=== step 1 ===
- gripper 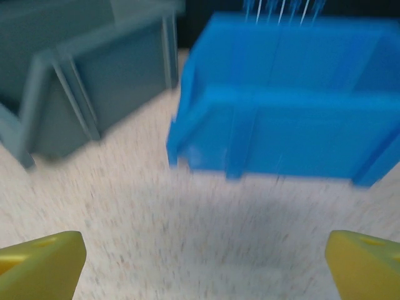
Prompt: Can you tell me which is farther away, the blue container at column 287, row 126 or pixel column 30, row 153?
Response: pixel column 30, row 153

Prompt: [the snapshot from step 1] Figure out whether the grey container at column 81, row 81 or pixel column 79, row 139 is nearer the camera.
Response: the grey container at column 81, row 81

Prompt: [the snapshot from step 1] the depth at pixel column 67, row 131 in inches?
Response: 10.3 inches

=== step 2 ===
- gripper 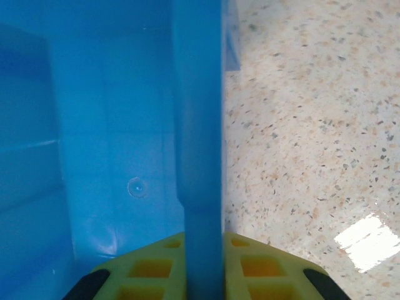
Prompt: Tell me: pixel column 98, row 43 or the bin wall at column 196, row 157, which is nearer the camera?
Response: the bin wall at column 196, row 157

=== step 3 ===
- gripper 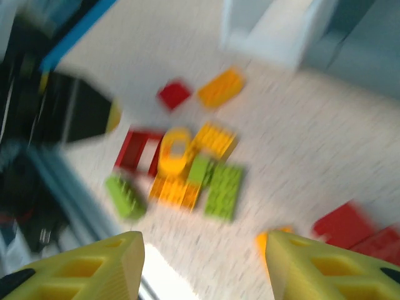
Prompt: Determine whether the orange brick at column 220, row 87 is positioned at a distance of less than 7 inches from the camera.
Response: nope

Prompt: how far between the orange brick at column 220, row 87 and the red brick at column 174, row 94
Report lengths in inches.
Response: 2.9 inches

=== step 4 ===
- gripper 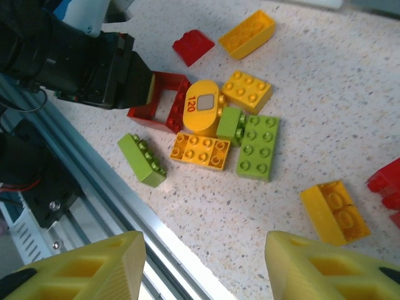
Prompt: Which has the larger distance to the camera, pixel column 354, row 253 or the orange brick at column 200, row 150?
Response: the orange brick at column 200, row 150

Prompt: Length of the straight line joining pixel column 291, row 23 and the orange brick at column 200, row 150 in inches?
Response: 7.7 inches

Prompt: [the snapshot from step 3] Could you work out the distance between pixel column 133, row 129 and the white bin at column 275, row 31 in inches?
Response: 10.2 inches

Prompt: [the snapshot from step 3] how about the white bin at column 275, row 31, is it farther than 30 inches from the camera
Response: nope

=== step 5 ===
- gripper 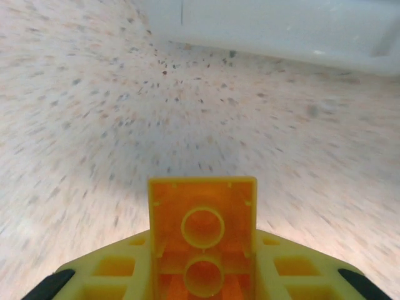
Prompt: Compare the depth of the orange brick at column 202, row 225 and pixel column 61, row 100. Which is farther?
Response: pixel column 61, row 100

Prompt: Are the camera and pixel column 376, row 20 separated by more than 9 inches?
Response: nope

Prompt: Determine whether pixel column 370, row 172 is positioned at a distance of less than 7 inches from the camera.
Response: yep

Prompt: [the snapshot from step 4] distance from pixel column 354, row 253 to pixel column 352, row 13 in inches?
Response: 12.0 inches

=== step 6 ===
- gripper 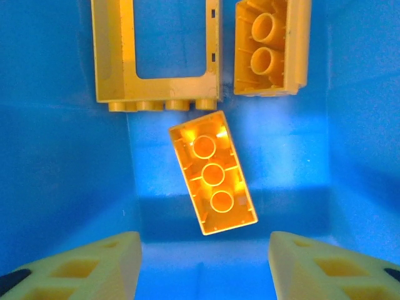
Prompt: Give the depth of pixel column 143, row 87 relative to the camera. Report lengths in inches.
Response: 5.6 inches

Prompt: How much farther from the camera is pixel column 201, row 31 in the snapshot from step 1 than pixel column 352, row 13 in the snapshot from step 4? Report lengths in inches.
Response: 6.2 inches

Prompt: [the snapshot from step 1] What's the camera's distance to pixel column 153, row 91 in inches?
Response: 13.5 inches

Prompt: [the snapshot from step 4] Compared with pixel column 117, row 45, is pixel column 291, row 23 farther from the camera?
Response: yep

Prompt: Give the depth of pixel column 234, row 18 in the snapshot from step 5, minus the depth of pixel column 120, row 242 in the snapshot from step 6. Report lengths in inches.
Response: 1.1 inches

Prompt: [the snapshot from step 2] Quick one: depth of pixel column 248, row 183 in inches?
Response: 6.7 inches

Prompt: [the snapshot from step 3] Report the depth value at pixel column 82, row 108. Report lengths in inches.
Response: 7.5 inches

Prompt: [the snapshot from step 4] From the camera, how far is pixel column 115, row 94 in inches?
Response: 9.5 inches

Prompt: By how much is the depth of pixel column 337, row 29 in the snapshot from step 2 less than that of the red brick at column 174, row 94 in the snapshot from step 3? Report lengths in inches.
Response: 8.7 inches

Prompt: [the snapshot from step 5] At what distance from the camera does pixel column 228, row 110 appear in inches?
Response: 5.6 inches

